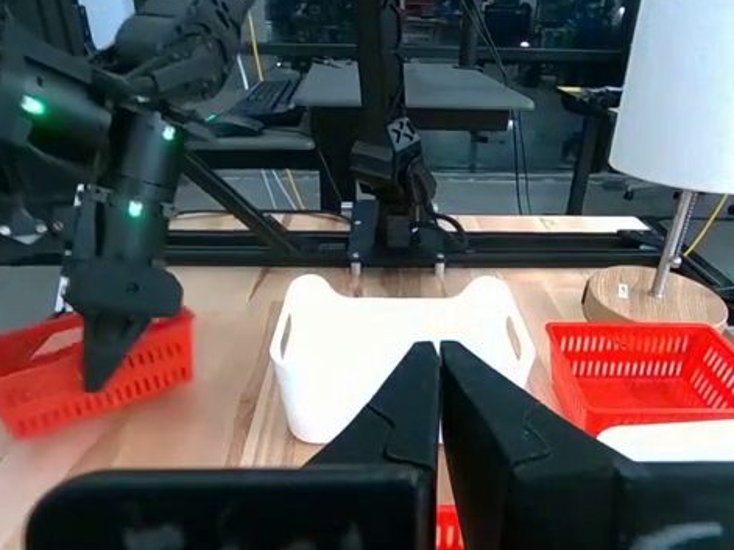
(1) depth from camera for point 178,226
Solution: Close to 75.0 cm.
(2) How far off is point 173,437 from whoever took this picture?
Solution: Looks like 40.5 cm.
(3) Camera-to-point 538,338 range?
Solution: Depth: 51.9 cm.
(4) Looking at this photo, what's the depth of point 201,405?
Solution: 43.7 cm.
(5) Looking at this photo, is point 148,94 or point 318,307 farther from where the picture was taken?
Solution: It's point 318,307.
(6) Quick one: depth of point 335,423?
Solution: Close to 37.8 cm.
